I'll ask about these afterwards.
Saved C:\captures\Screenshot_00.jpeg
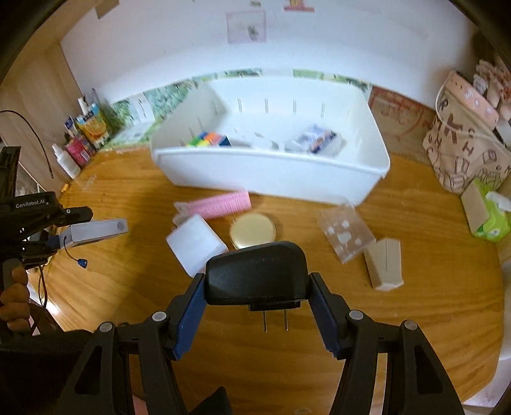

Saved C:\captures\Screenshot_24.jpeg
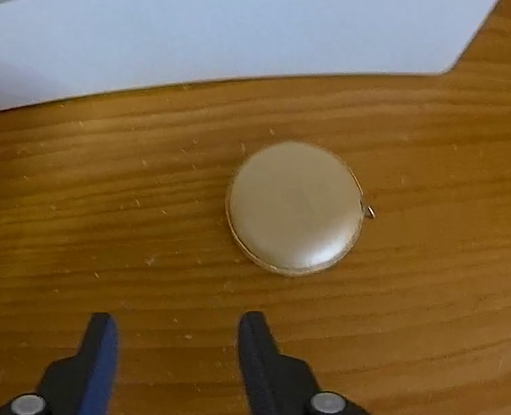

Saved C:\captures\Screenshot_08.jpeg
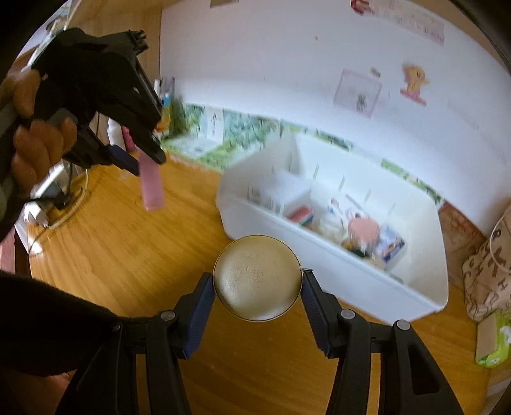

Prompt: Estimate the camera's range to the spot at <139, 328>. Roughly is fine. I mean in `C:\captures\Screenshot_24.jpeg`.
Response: Approximately 6 in

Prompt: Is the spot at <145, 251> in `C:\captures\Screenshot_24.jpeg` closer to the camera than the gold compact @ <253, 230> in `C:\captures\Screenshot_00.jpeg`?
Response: Yes

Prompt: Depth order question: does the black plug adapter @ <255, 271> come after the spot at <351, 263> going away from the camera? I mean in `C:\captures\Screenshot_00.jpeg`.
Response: No

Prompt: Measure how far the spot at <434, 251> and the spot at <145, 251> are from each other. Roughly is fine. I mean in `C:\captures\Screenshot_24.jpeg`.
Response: Approximately 5 in

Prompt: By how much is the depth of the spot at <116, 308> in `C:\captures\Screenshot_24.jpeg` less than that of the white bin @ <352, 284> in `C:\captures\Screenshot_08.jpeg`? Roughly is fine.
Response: 1 in

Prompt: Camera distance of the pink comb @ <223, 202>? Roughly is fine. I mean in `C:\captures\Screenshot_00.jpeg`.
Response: Approximately 10 in

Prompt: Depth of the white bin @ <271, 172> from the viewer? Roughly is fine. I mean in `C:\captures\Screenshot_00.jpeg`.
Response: Approximately 9 in

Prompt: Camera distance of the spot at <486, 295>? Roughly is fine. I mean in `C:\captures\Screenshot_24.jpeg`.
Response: Approximately 6 in

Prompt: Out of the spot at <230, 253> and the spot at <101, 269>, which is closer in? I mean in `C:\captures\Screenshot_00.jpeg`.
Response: The spot at <230, 253>

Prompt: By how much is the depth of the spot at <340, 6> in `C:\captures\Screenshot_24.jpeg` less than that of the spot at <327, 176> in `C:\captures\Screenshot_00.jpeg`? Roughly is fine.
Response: 2 in

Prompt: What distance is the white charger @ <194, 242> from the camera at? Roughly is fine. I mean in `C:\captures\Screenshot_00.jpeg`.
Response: Approximately 8 in

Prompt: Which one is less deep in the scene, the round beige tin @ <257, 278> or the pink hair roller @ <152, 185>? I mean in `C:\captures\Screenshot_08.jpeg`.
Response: The round beige tin

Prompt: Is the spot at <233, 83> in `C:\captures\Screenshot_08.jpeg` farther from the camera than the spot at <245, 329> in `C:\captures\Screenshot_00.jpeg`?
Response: Yes

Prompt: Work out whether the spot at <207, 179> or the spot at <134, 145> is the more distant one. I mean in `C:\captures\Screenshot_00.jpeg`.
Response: The spot at <134, 145>

